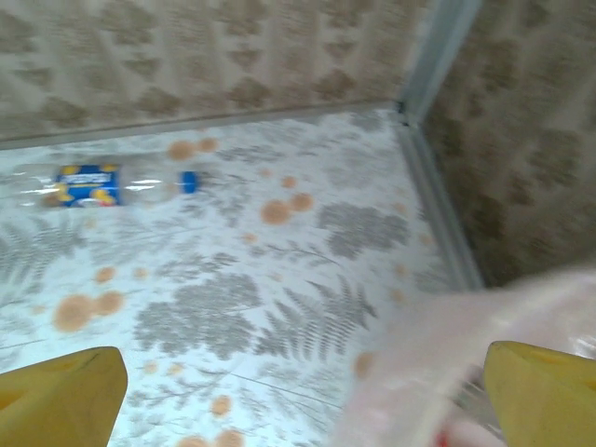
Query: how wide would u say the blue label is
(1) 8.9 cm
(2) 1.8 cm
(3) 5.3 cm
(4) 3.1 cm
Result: (3) 5.3 cm
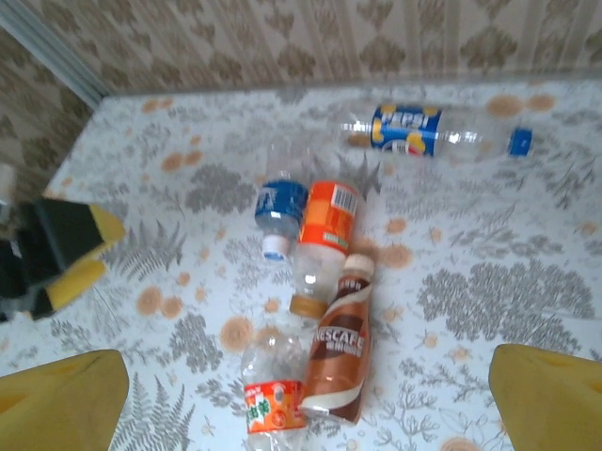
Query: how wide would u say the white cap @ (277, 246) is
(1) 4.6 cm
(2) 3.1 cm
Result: (2) 3.1 cm
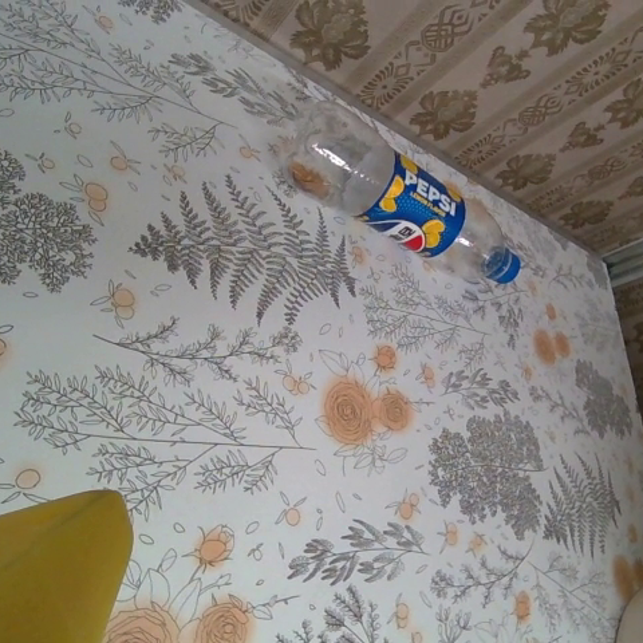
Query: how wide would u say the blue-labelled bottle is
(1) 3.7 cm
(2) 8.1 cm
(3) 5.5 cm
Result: (3) 5.5 cm
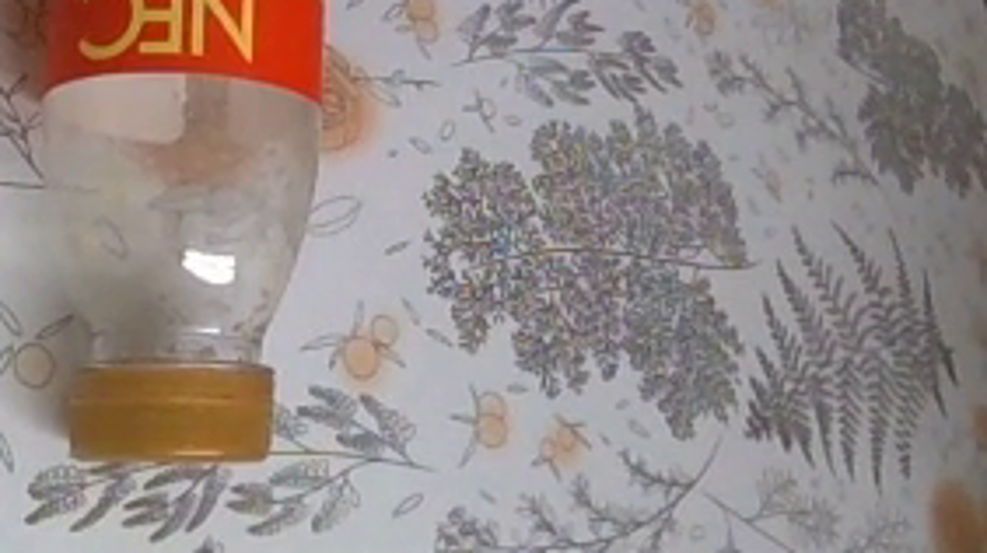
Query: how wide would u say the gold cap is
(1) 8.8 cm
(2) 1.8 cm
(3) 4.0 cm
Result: (2) 1.8 cm
